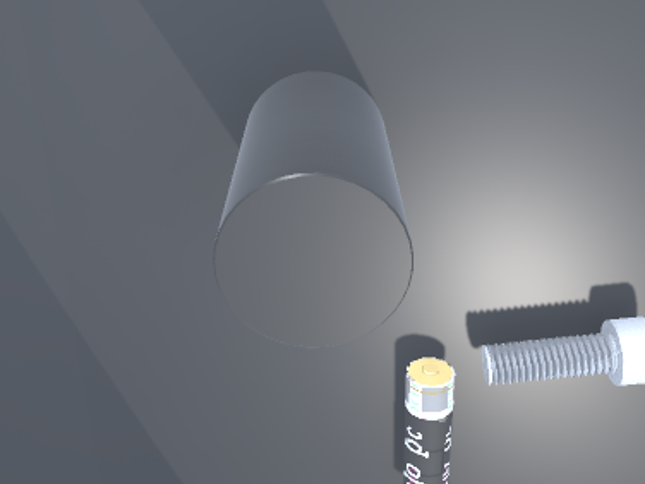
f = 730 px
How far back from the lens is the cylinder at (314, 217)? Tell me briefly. It's roughly 12.8 centimeters from the lens.
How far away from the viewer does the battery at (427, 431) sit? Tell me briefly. Somewhere near 21.8 centimeters.
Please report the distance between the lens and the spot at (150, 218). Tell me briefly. The depth is 20.0 centimeters.
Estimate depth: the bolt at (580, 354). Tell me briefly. The depth is 20.6 centimeters.
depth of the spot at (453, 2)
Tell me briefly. That's 17.4 centimeters.
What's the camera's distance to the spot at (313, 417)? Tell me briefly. 23.4 centimeters or so.
